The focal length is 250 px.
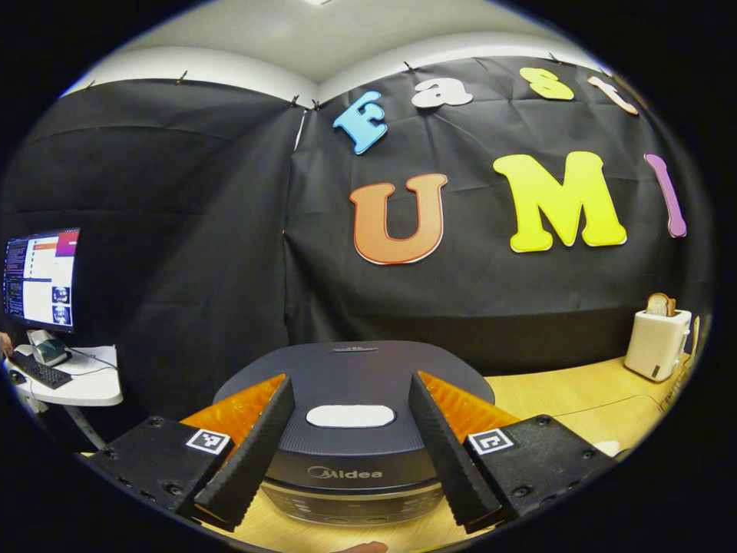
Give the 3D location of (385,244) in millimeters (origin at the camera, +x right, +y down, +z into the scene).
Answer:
(48, -100, 664)

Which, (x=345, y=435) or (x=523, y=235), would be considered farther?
(x=523, y=235)

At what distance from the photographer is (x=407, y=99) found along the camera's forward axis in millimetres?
663

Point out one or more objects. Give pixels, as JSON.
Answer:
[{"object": "monitor", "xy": [41, 279]}, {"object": "dark grey rice cooker", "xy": [345, 369]}, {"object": "small white side table", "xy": [83, 384]}]

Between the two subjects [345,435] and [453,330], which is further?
[453,330]

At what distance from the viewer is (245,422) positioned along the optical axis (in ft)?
0.262

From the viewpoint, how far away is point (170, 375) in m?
0.542

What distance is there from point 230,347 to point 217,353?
5.5 cm

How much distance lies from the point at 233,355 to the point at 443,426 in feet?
2.618

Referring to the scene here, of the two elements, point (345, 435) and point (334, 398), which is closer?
point (345, 435)

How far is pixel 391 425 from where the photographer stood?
0.114 meters

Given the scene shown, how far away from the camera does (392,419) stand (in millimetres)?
119

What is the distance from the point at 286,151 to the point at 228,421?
3.551 feet

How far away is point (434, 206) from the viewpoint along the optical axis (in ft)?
2.006

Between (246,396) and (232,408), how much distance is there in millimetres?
15

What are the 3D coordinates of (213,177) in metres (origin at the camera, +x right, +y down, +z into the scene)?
(-0.551, -0.406, 0.678)

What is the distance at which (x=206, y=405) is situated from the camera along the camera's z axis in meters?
0.594

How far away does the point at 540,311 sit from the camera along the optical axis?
1.465 ft
